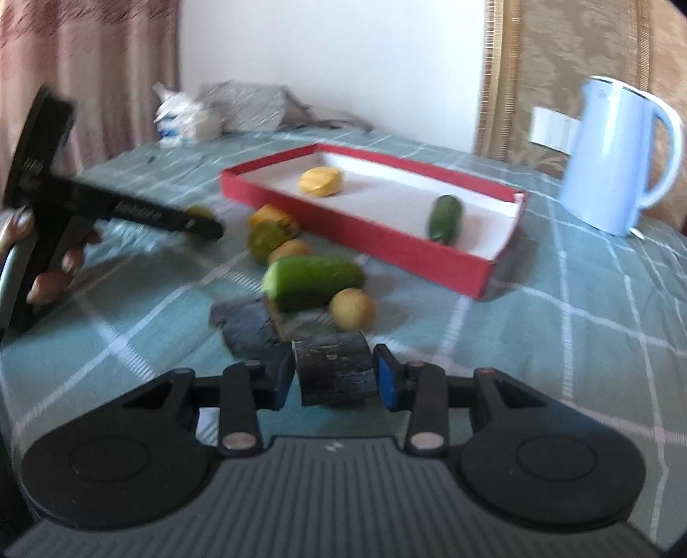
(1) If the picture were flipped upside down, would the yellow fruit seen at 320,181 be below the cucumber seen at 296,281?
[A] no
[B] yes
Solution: [B]
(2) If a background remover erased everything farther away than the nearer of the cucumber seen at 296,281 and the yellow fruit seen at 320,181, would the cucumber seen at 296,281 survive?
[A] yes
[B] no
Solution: [A]
